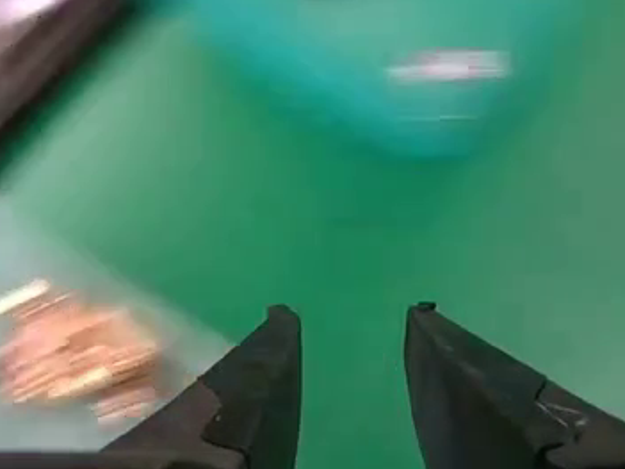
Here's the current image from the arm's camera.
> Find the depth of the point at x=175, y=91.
~29.5 cm
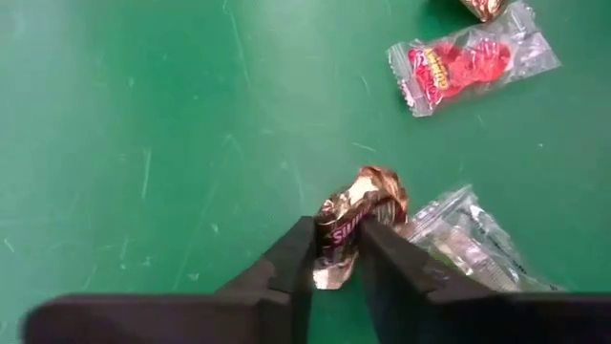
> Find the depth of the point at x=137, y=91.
~13.7 cm
